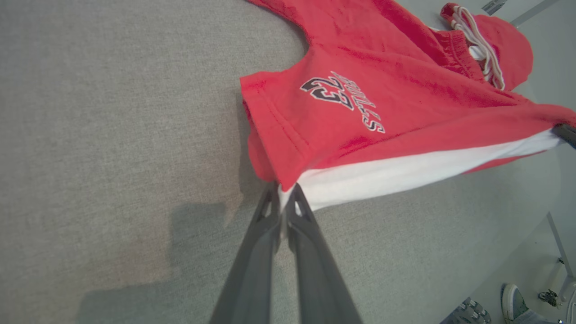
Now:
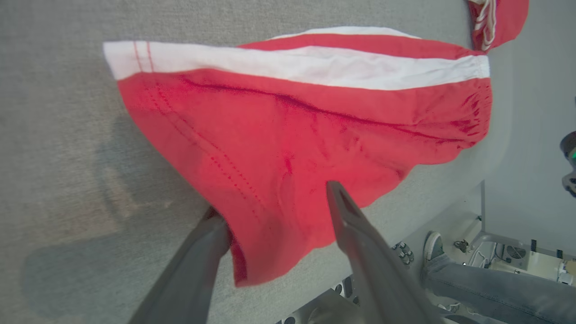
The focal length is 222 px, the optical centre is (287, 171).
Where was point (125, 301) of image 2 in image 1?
out of view
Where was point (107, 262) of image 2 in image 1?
out of view
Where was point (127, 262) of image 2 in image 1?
out of view
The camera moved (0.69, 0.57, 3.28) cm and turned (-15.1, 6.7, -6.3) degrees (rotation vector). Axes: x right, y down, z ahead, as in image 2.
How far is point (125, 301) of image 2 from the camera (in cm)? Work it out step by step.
Same point in image 1: out of view, so can't triangulate
Depth ≈ 13.1 cm
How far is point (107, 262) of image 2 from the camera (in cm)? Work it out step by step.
Same point in image 1: out of view, so can't triangulate
Depth ≈ 12.4 cm
